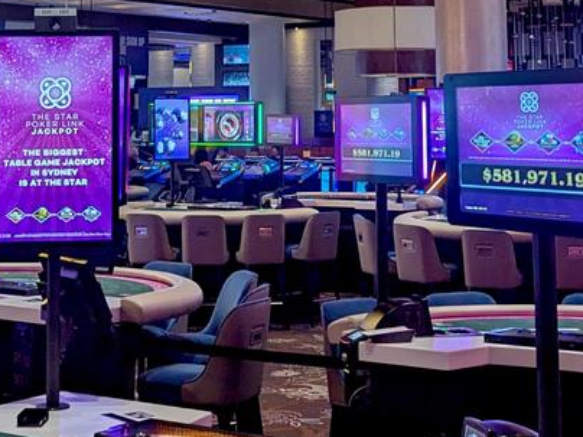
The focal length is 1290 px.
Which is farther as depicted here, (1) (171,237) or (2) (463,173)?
(1) (171,237)

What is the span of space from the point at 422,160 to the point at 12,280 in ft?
10.1

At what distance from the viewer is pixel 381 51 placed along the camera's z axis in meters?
18.9

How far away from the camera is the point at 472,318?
4.25 meters

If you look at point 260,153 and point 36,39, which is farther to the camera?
point 260,153

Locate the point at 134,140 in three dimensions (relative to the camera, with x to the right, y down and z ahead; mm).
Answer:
(-2724, -1356, 22219)

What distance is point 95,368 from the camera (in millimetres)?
4557

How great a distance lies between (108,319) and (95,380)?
1654mm

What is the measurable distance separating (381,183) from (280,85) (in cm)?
1753

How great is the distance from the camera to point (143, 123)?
2565cm

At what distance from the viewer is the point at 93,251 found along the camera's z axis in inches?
123

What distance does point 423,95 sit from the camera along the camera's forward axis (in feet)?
26.2

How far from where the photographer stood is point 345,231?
11852 millimetres

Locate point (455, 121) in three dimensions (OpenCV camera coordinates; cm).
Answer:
(33, -20, 263)

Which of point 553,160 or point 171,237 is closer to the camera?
point 553,160

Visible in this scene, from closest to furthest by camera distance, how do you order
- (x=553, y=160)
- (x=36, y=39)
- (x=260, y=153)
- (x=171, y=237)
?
(x=553, y=160)
(x=36, y=39)
(x=171, y=237)
(x=260, y=153)

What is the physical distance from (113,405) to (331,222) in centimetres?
781

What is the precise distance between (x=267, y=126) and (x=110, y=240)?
13.3 meters

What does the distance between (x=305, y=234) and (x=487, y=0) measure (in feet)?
9.63

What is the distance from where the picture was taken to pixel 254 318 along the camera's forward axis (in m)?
4.74

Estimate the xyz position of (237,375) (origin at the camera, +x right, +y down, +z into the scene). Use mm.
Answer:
(-204, 588, 4837)

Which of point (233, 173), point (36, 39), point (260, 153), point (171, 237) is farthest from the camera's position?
point (260, 153)

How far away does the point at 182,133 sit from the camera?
14.3m
